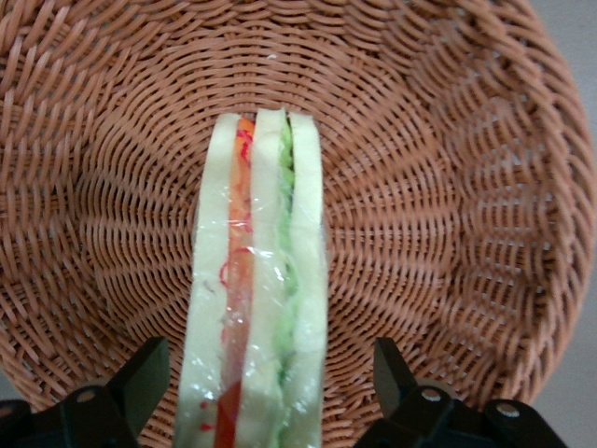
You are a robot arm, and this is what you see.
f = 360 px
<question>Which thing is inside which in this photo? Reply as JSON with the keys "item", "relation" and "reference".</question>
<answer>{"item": "wrapped sandwich", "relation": "in", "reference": "wicker basket"}</answer>
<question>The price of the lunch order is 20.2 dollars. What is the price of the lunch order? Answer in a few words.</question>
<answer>20.2 dollars</answer>
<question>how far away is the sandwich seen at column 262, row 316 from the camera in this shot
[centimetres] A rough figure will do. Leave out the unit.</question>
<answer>13</answer>
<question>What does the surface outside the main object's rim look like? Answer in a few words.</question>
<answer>Plain, light grey</answer>
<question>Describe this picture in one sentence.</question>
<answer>A sandwich in clear plastic wrap, with red-orange and green fillings, lies in a round brown wicker basket, with two black gripper fingers at the bottom of the view.</answer>
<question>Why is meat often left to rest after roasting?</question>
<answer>Resting helps the meat keep its juices when it is sliced.</answer>
